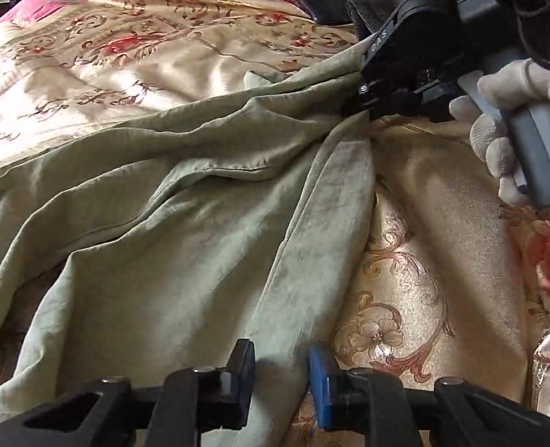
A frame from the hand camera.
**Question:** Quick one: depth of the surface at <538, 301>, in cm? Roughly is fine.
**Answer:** 21cm

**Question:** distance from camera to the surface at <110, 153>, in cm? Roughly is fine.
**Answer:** 27cm

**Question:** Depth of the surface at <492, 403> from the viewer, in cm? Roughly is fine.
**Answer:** 8cm

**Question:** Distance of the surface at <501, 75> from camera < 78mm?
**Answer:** Nope

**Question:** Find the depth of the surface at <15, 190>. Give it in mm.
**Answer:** 248mm

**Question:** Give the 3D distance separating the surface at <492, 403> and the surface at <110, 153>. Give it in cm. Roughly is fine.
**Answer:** 26cm

